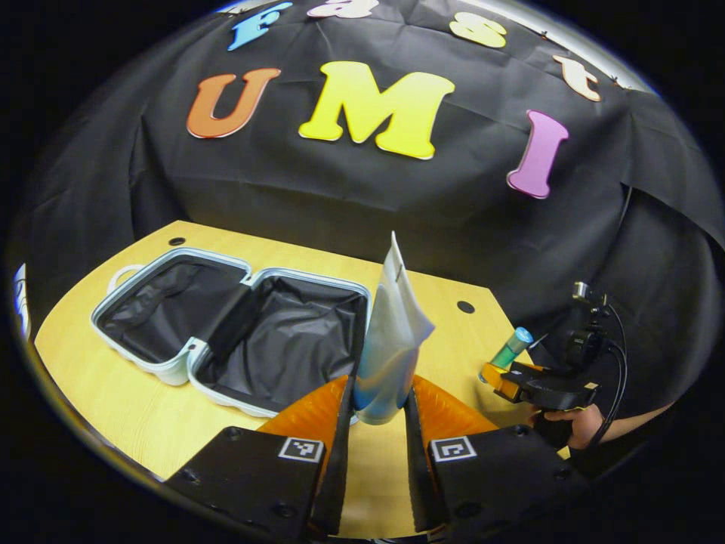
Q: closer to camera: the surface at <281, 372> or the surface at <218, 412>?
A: That would be the surface at <218, 412>.
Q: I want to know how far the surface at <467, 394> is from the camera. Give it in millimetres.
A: 329 millimetres.
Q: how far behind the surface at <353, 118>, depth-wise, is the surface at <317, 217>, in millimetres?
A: Roughly 146 millimetres farther from the camera.
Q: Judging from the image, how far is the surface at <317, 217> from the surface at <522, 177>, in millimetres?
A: Around 575 millimetres, point to point.
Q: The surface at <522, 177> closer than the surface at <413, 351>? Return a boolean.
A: False
